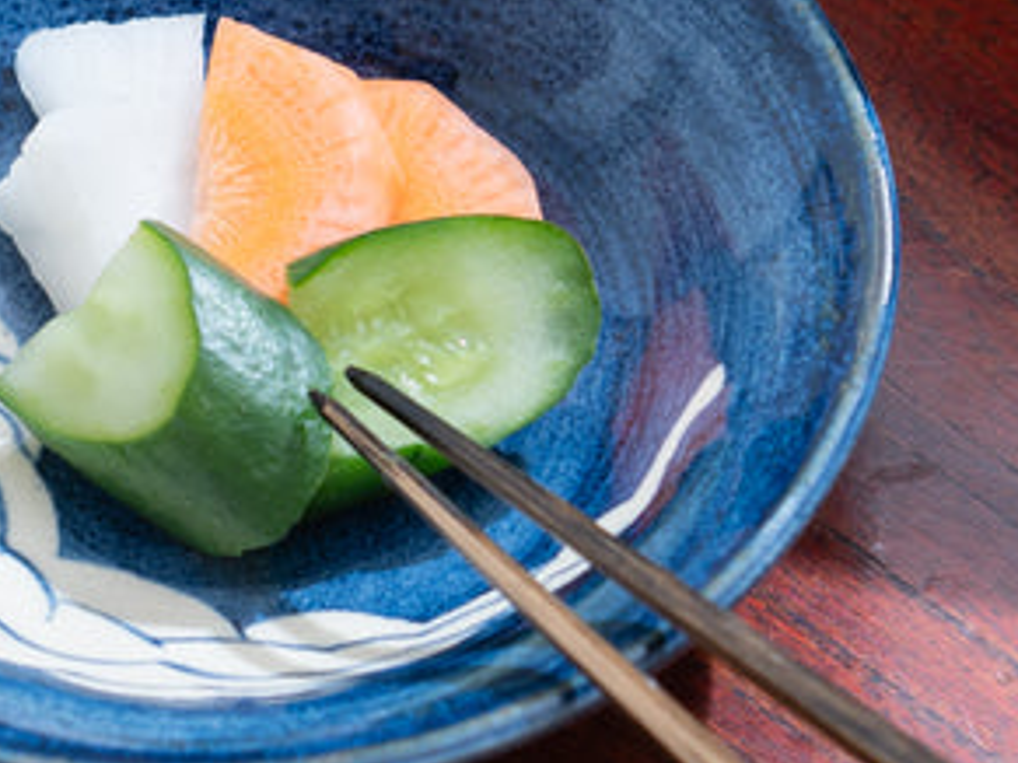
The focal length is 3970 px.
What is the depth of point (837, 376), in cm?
34.5
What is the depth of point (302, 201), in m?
0.379
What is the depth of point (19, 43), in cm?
40.0
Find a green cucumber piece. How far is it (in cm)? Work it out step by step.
Position in the image: (180, 397)
Edges: (71, 309), (309, 498)
Apparent size = √((309 − 71)² + (498 − 309)²) = 304 px
Actual size ≈ 2.7 cm
Depth = focal length × actual size / apparent size = 3970 × 2.7 / 304 = 35.3 cm
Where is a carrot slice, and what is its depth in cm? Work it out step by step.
Position in the image: (285, 155)
Edges: (274, 33), (285, 292)
Apparent size = √((285 − 274)² + (292 − 33)²) = 259 px
Actual size ≈ 2.5 cm
Depth = focal length × actual size / apparent size = 3970 × 2.5 / 259 = 38.3 cm
